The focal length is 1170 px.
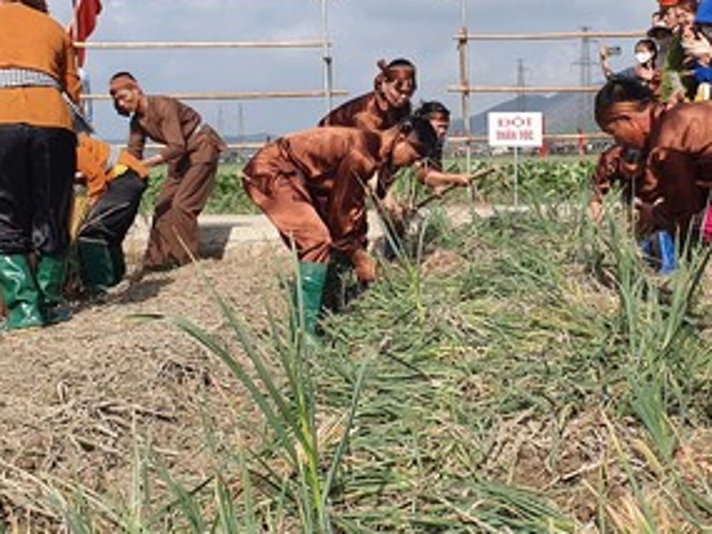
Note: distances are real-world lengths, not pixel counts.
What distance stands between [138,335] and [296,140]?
120cm

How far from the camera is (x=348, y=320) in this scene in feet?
13.9

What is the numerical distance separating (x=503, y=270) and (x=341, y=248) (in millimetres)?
1187

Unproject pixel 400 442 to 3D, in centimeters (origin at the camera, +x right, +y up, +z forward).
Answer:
(11, -40, 278)

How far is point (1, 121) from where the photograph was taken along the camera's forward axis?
5.35 metres

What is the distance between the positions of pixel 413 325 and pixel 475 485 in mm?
1338

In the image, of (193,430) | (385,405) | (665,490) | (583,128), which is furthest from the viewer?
(583,128)

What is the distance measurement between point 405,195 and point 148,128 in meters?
2.09

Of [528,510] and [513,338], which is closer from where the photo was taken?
[528,510]

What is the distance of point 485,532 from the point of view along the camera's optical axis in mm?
2336

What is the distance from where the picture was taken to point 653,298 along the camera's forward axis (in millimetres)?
3012

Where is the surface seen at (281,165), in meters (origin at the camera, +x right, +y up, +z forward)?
(-0.34, 0.47, 5.45)

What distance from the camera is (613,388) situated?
2878 millimetres

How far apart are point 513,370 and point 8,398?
1.72 m

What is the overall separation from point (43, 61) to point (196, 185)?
7.84ft

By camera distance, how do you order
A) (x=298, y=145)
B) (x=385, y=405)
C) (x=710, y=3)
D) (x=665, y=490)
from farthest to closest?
(x=710, y=3) → (x=298, y=145) → (x=385, y=405) → (x=665, y=490)

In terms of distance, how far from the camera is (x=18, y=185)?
5424 mm

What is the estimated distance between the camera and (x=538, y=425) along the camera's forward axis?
9.27 ft

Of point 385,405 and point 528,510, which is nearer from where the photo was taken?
point 528,510

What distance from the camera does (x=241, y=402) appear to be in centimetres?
370

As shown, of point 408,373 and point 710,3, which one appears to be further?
point 710,3

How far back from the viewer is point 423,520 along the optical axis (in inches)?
91.7

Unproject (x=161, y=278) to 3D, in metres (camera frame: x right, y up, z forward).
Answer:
(-1.18, -0.06, 7.47)
